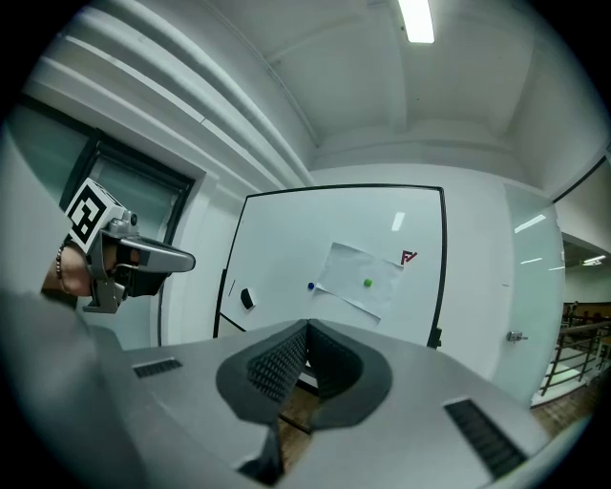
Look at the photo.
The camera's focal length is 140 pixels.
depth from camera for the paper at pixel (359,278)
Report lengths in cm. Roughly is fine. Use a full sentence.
Looking through the camera, the paper at pixel (359,278) is about 56 cm away.
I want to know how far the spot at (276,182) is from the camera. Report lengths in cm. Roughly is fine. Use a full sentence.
The estimated depth of the spot at (276,182) from the camera is 134 cm.
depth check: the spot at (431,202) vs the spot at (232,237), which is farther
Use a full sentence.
Between the spot at (431,202) and the spot at (232,237), the one lying at greater depth is the spot at (232,237).
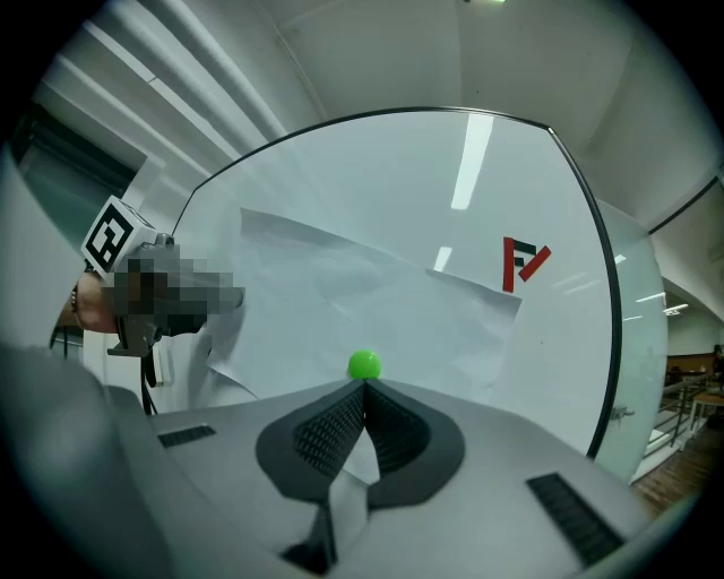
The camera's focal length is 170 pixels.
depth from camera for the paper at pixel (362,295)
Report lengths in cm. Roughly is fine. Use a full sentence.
Looking through the camera, the paper at pixel (362,295) is about 17 cm away.
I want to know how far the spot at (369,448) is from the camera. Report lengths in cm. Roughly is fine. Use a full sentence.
The estimated depth of the spot at (369,448) from the camera is 13 cm.
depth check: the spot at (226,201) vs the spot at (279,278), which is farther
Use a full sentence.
Between the spot at (226,201) and the spot at (279,278), the one lying at greater depth is the spot at (226,201).
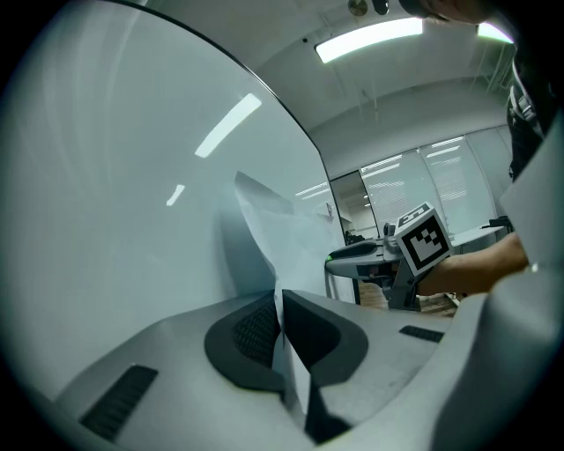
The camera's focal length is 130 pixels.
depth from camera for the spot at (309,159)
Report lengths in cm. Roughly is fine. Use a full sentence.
Looking through the camera, the spot at (309,159) is about 36 cm away.
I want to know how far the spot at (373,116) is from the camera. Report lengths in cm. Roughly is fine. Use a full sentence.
The estimated depth of the spot at (373,116) from the camera is 179 cm.
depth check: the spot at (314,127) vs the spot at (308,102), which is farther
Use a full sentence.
Between the spot at (314,127) and the spot at (308,102), the one lying at greater depth is the spot at (314,127).
